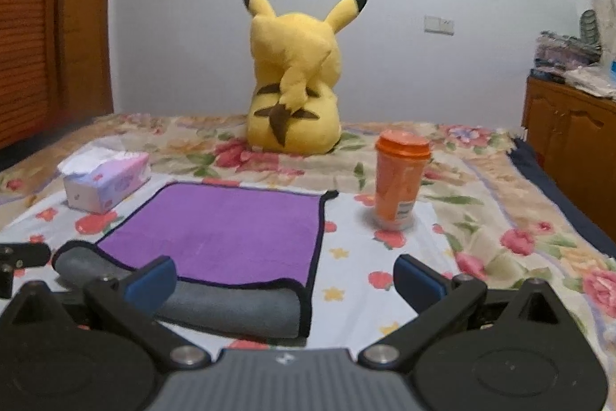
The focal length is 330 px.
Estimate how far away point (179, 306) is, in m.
0.30
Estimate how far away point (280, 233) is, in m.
0.45
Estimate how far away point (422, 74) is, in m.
1.62
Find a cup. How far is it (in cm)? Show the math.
Location: (401, 178)
Edges: (375, 180), (421, 181)
Size in the image = √((421 - 375)² + (181 - 180)²) = 46 px
Physical size ≈ 6.6 cm
Depth = focal length × physical size / size in the image = 330 × 6.6 / 46 = 47.3 cm
